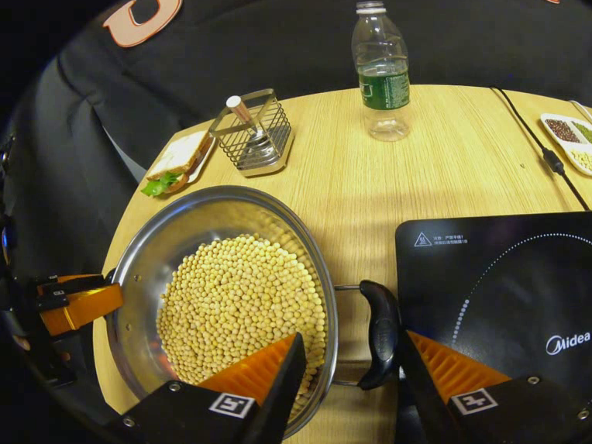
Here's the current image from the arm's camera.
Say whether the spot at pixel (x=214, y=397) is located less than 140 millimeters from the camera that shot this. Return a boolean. True
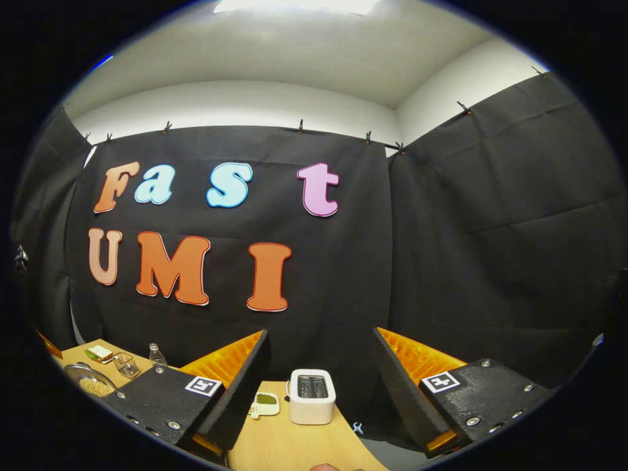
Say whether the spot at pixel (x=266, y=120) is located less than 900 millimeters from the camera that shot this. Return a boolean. False
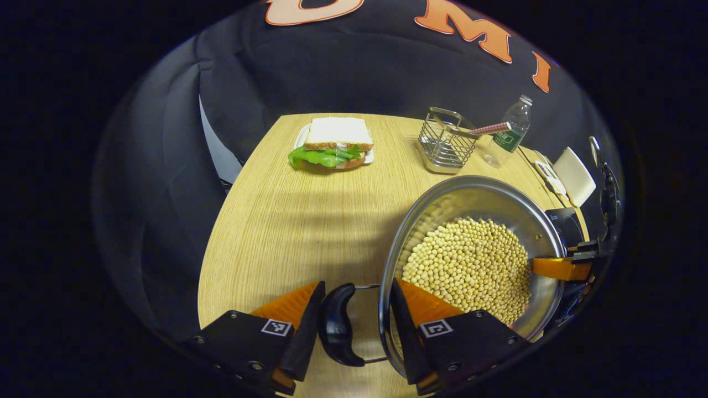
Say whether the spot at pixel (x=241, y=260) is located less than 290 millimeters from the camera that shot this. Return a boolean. True
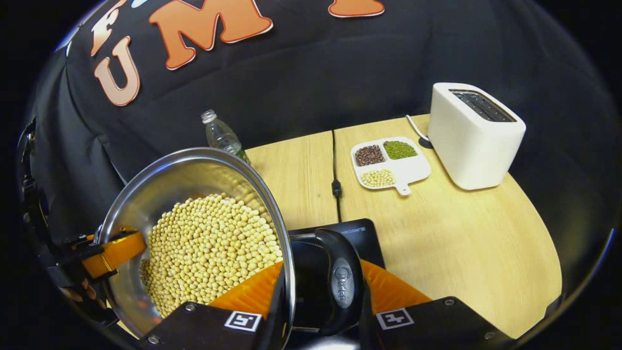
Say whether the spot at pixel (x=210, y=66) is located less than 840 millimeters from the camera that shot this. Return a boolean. True
